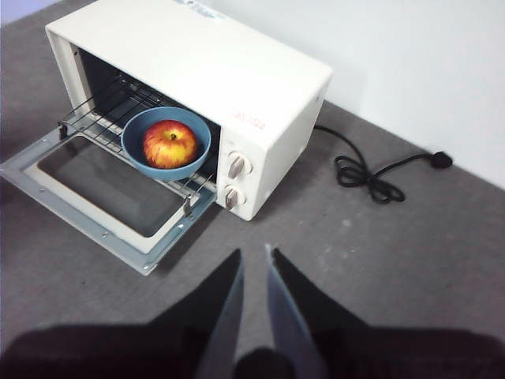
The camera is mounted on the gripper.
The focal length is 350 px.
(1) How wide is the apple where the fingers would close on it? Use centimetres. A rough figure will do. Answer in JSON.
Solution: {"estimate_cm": 7}
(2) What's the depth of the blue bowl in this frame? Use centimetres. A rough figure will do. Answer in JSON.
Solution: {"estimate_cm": 49}
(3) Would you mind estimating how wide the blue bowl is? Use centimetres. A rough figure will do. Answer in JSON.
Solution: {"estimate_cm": 12}
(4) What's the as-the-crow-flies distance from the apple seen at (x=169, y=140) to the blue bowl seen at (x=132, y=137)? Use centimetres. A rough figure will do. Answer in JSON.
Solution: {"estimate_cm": 6}
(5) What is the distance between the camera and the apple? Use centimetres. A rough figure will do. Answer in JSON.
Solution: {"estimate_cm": 47}
